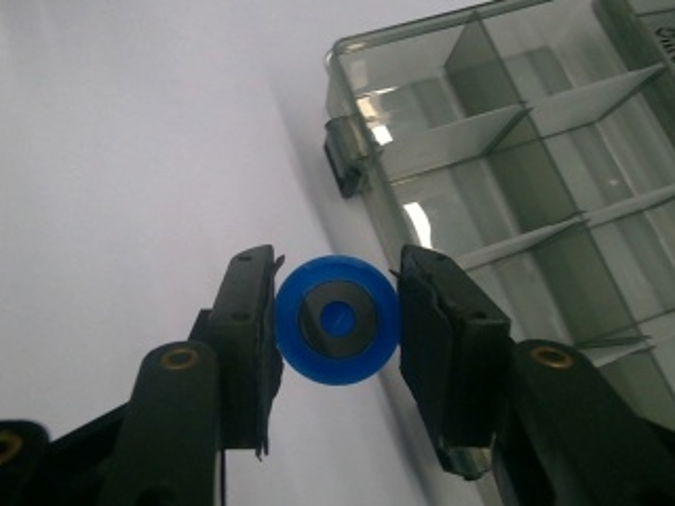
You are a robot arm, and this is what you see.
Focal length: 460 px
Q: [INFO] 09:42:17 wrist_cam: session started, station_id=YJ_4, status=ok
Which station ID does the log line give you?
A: The station ID in the log line is YJ_4.
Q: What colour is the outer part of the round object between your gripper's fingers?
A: Its outer part is blue.
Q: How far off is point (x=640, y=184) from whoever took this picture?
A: 0.230 m
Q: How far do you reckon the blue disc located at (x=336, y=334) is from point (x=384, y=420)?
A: 0.110 m
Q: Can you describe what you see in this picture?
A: A gripper's two dark jaws hold a small round object above a pale surface, beside a see-through box split into compartments.
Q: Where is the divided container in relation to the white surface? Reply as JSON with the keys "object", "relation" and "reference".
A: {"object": "divided container", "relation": "on", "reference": "white surface"}
